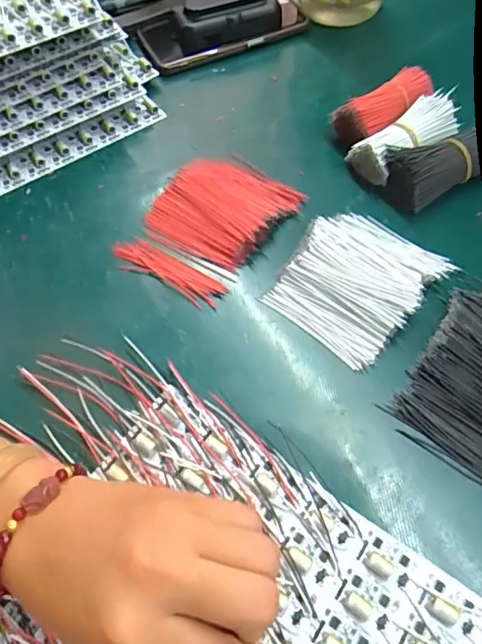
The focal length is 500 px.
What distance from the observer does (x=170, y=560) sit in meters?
0.192

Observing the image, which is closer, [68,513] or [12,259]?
[68,513]

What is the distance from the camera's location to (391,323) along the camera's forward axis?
12.84 inches

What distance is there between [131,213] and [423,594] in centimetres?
32.1

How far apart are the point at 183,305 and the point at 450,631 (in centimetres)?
24.2

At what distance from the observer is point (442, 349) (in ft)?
1.035

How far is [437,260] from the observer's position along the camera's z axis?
0.361 m

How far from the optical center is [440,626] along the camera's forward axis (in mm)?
249

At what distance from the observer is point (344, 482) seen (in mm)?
287

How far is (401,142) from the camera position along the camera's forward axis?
393mm

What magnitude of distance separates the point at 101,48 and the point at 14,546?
398mm

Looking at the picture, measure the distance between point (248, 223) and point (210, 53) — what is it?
23.3cm

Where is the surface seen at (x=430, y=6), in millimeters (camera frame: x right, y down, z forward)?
(199, -330, 527)

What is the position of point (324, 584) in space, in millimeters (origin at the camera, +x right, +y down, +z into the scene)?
(43, 135, 259)

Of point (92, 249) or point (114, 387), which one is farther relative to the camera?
point (92, 249)

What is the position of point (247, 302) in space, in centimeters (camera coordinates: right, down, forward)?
(0.4, -1.4, 35.2)

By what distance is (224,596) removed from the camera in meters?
0.189

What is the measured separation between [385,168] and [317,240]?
3.58 inches

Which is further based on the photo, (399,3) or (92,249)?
(399,3)

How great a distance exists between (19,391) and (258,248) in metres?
0.190

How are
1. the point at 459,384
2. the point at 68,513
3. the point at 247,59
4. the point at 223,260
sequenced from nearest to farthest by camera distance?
the point at 68,513 → the point at 459,384 → the point at 223,260 → the point at 247,59

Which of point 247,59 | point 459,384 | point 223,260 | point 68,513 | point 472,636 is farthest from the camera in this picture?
point 247,59

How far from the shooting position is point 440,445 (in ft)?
0.976
